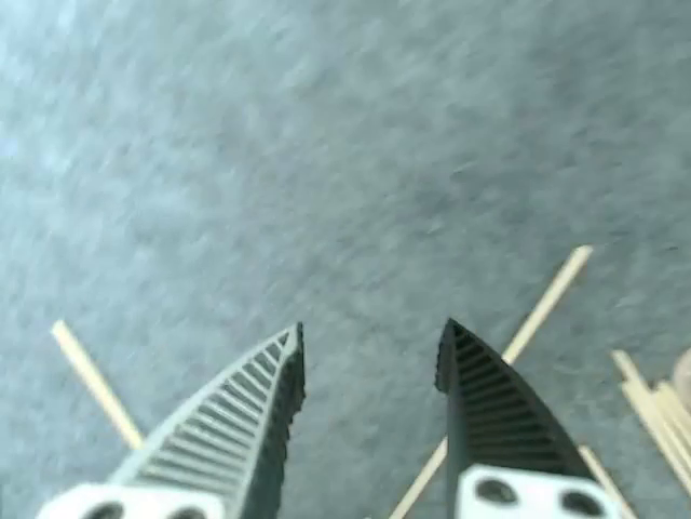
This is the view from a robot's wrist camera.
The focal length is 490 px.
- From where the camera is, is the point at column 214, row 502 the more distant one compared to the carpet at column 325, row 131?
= No.
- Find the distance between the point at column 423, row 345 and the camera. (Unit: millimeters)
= 236
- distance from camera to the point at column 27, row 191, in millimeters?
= 204
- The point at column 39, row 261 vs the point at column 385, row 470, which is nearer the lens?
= point at column 39, row 261
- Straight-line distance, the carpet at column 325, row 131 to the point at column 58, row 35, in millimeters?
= 109
